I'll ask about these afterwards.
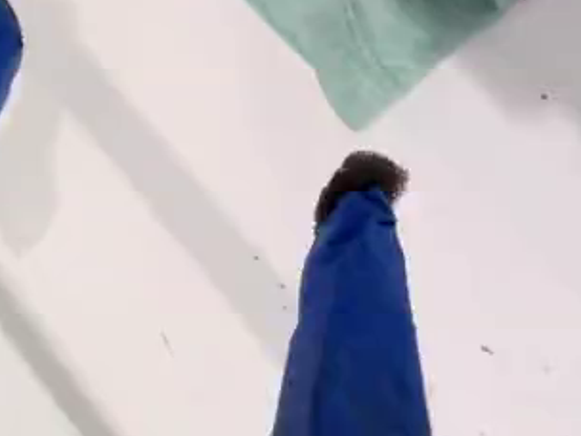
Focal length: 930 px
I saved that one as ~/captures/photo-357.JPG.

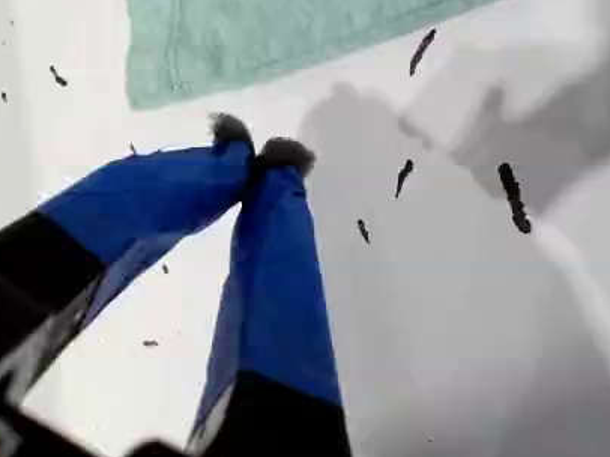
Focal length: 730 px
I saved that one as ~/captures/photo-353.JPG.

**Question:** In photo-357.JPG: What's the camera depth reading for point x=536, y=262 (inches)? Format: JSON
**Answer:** {"estimate_in": 9.7}

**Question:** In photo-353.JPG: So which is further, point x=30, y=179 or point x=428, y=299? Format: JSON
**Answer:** {"estimate": "point x=30, y=179"}

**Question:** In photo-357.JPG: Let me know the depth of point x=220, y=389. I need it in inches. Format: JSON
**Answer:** {"estimate_in": 14.5}

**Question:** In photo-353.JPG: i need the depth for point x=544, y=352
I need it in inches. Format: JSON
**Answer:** {"estimate_in": 5.8}

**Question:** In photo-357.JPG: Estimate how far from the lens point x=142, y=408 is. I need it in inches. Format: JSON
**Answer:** {"estimate_in": 16.3}

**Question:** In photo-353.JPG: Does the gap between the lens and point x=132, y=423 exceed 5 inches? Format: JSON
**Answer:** {"estimate": true}

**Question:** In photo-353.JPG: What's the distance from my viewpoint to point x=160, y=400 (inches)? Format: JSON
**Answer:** {"estimate_in": 8.6}

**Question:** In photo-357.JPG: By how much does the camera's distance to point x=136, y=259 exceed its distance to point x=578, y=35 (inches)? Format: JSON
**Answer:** {"estimate_in": 6.1}

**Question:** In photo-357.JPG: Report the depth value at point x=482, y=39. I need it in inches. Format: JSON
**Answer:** {"estimate_in": 9.2}

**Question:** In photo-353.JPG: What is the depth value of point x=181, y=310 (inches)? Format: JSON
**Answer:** {"estimate_in": 8.2}

